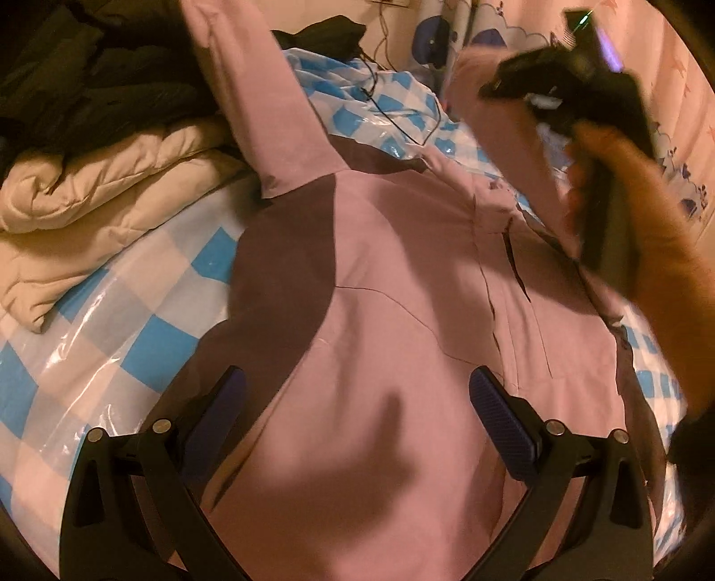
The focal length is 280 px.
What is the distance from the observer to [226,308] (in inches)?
8.39

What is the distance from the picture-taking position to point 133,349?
163 millimetres

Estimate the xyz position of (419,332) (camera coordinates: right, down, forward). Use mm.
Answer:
(48, 30, 202)

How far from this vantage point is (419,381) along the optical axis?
0.591 feet

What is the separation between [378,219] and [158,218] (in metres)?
0.21

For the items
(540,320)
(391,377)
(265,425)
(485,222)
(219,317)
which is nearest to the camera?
(265,425)

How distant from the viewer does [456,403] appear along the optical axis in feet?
0.60

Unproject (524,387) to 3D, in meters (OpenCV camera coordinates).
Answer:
(0.160, 0.090, 0.215)

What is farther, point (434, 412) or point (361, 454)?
point (434, 412)

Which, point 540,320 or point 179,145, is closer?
point 179,145

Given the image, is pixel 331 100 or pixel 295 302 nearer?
pixel 295 302

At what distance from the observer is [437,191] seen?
390mm

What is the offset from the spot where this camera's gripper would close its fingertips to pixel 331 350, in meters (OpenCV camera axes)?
(-0.017, 0.006, 0.058)

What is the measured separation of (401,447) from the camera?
151mm

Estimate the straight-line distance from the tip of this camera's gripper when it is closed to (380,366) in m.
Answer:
0.05

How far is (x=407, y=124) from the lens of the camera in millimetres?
518

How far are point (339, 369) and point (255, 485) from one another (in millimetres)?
94

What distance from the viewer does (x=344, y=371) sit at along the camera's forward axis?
6.86 inches

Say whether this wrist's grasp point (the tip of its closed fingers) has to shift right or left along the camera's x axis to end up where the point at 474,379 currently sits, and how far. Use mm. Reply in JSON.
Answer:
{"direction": "right", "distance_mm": 52}

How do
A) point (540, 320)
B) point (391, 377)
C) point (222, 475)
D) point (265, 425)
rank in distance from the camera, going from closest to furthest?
point (222, 475), point (265, 425), point (391, 377), point (540, 320)

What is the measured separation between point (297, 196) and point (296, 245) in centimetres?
4.8

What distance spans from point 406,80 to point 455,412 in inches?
26.51

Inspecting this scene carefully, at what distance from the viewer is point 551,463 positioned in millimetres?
49

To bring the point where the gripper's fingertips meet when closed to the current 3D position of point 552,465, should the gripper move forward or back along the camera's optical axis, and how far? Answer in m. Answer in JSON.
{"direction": "back", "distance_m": 0.082}

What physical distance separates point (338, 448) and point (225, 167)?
0.28 m

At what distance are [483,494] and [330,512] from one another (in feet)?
0.38

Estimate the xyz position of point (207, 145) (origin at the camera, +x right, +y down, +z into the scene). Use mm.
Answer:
(-155, -153, 229)
